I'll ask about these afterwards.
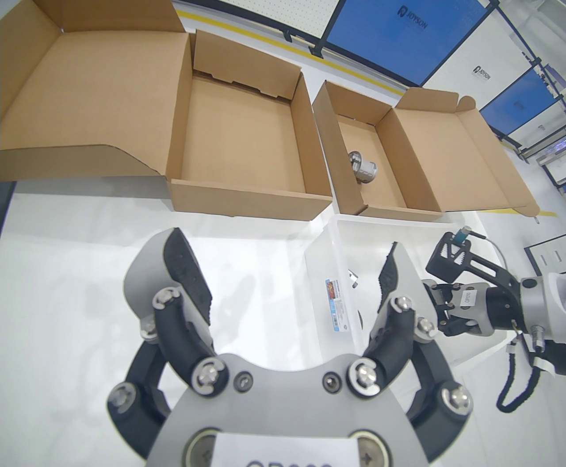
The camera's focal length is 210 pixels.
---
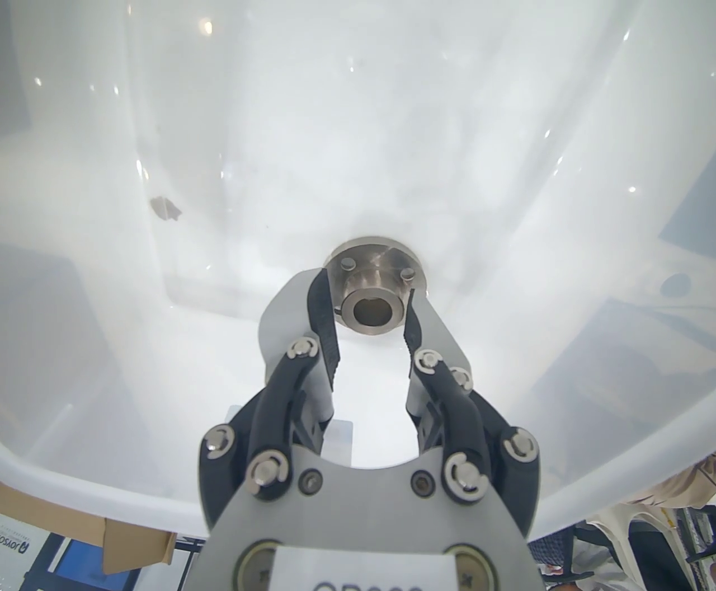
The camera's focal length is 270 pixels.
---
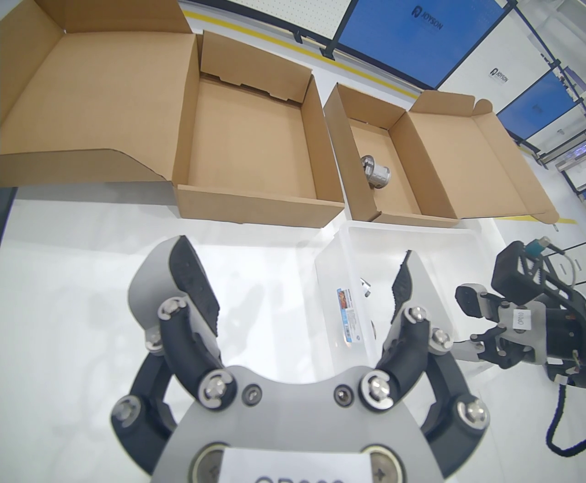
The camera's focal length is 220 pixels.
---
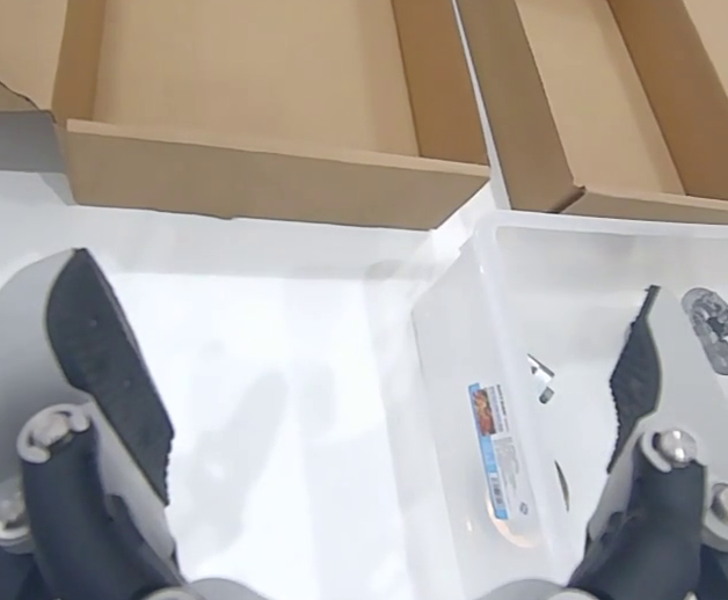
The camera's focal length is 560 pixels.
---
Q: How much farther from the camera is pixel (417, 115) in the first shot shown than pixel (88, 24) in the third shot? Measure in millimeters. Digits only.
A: 247
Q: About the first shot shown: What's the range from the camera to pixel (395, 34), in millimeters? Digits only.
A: 1625
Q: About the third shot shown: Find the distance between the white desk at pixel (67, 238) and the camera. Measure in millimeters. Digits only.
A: 228
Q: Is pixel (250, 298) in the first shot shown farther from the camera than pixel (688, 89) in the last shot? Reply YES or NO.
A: NO.
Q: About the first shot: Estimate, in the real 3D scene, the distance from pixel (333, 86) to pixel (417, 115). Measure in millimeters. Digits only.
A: 245
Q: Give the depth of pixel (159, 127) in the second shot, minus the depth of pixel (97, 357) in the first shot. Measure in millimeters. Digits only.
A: -96
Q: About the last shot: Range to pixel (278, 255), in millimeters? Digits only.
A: 311
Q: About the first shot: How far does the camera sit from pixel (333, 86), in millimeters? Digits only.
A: 446
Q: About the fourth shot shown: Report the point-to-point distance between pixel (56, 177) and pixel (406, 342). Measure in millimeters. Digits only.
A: 209
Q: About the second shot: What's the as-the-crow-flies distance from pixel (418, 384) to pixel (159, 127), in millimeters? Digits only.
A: 137
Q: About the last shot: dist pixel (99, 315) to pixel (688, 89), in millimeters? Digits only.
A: 522
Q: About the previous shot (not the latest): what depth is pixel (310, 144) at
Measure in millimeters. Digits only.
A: 406
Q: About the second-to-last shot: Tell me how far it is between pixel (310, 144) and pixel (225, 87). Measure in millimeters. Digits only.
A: 195
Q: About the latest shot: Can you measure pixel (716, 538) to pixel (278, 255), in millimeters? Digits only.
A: 257
